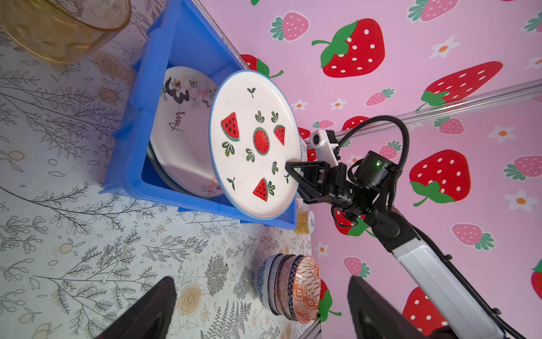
If the gripper pulled the amber tumbler sideways toward itself, which way would the amber tumbler slide, left or right, from the camera's view?
Answer: Right
If you stood in front of the camera facing into its lens, which hand would be on the side of the amber tumbler: right or left?
Answer: Right
After flipping this image so left swaps with right, is the blue plastic bin at (183, 43) on the left or right?
Answer: Right
